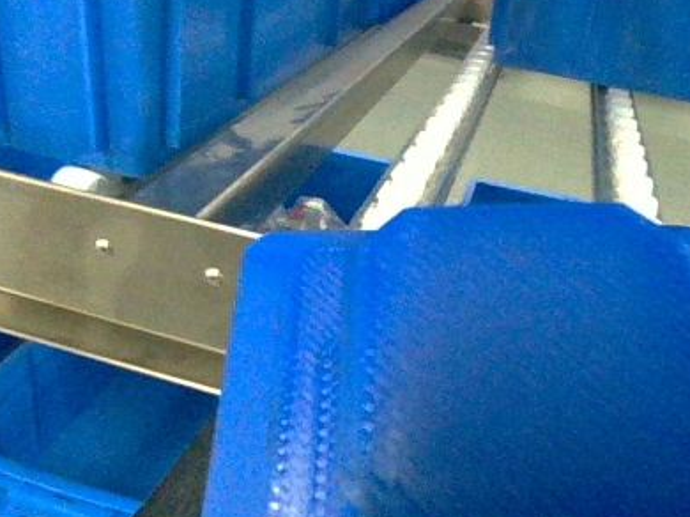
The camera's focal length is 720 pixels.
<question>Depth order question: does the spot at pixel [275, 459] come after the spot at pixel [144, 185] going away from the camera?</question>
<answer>No.</answer>
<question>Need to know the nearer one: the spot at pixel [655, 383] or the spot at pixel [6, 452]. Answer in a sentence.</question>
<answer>Looking at the spot at pixel [655, 383] and the spot at pixel [6, 452], what sits nearer the lens is the spot at pixel [655, 383].</answer>
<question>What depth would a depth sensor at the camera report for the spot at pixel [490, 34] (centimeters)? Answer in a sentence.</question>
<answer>The photo places the spot at pixel [490, 34] at a depth of 72.3 cm.</answer>
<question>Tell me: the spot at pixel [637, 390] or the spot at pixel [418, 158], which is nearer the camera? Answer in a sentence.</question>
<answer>The spot at pixel [637, 390] and the spot at pixel [418, 158] differ in depth, and the closer of them is the spot at pixel [637, 390].</answer>
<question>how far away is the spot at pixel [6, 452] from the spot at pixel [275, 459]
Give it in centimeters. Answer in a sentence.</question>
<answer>The straight-line distance between the spot at pixel [275, 459] and the spot at pixel [6, 452] is 85.3 cm.</answer>
